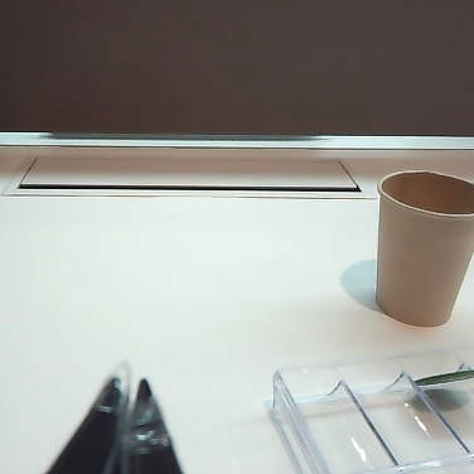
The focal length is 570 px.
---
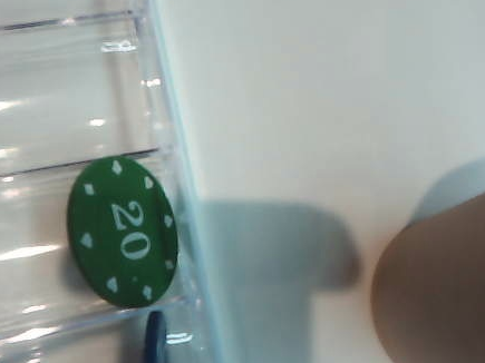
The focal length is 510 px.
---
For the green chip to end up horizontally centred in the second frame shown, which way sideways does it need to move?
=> right
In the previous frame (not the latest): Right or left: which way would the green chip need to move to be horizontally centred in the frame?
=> left
